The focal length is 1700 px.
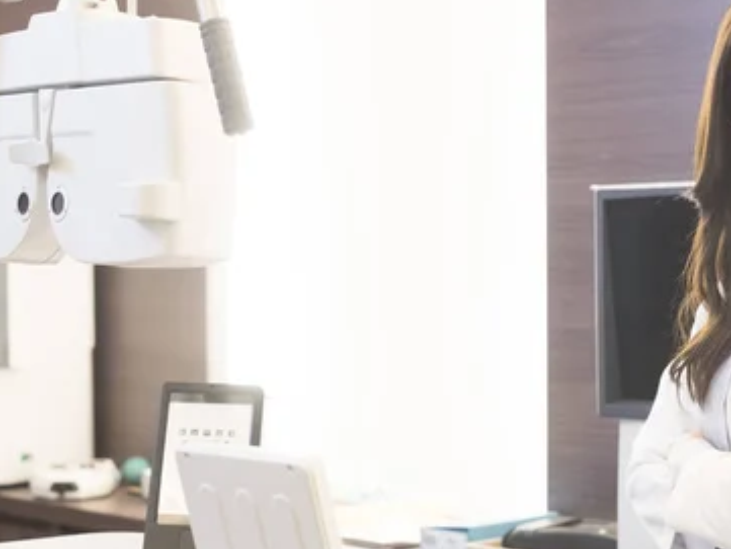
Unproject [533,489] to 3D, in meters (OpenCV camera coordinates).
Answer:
(0.35, 0.45, 3.51)

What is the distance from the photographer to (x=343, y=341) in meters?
3.91

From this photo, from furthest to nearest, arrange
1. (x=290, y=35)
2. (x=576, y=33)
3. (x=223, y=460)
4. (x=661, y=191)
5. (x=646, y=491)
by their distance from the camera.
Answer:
(x=290, y=35)
(x=576, y=33)
(x=661, y=191)
(x=646, y=491)
(x=223, y=460)

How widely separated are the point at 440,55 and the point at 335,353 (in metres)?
0.74

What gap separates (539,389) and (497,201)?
0.41 meters

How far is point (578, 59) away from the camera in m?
3.35

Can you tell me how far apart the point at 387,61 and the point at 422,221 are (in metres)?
0.37

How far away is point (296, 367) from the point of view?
13.1 ft

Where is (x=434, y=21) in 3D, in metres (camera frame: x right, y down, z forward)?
(0.15, -0.55, 3.69)

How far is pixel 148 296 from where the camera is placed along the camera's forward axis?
430 cm

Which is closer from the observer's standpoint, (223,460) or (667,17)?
(223,460)

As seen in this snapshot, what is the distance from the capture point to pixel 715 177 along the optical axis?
213 cm

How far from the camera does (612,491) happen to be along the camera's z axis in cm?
328

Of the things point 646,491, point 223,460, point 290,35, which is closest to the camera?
point 223,460

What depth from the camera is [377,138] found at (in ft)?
12.5

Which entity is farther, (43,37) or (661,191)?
(661,191)

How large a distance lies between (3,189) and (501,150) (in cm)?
165

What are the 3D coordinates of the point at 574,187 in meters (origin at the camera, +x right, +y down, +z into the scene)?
(0.41, -0.17, 3.35)

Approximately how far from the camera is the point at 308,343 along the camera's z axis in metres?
3.98

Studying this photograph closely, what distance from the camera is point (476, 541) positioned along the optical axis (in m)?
3.11

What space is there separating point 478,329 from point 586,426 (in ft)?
1.26

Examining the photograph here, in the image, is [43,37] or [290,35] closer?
[43,37]

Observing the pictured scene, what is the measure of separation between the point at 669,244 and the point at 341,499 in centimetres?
130
